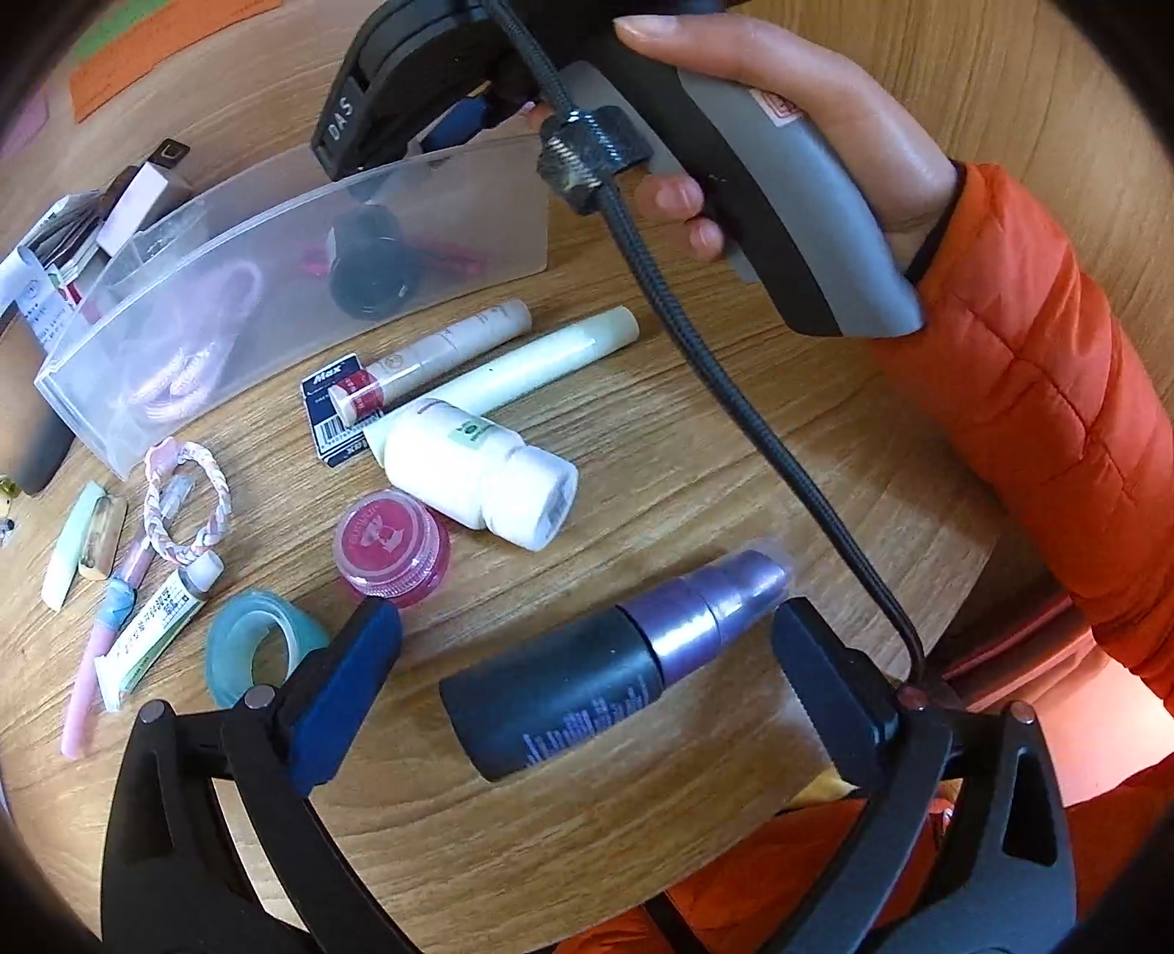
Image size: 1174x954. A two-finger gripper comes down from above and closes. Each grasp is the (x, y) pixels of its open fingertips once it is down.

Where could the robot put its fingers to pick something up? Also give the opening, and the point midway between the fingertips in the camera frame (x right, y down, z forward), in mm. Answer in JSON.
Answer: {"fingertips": [[548, 596], [633, 766]], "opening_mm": 48, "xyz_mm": [1, 49, 100]}

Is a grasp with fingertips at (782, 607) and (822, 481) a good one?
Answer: Yes

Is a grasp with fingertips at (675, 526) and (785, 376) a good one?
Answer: Yes

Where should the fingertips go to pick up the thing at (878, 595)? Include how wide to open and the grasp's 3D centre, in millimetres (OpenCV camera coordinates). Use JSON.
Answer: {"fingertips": [[753, 602], [820, 461]], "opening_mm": 47, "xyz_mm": [50, 12, 101]}

